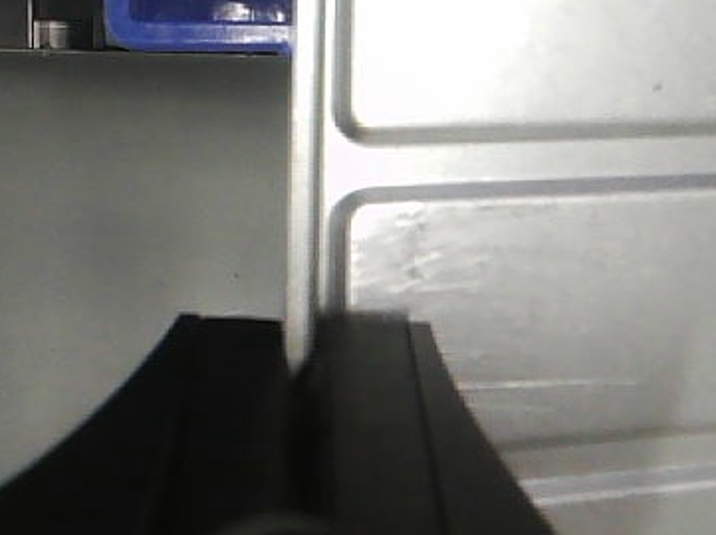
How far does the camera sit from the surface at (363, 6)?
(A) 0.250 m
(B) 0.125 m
B

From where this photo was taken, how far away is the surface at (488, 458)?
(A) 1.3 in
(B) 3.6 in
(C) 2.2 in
B

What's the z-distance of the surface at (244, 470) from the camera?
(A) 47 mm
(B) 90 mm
B

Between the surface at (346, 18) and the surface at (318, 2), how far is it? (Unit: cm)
0.6 cm

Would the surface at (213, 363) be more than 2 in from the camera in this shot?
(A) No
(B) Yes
B

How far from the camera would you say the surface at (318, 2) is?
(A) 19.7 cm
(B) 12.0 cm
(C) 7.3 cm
B

